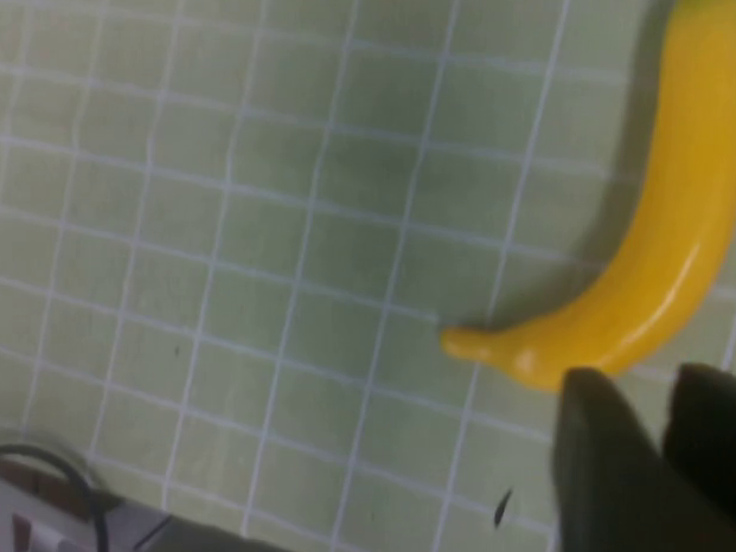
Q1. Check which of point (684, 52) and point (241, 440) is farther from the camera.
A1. point (241, 440)

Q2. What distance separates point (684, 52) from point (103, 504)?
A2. about 0.328 m

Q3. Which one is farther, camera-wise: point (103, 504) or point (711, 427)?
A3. point (103, 504)

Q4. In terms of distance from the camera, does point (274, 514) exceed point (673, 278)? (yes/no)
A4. yes

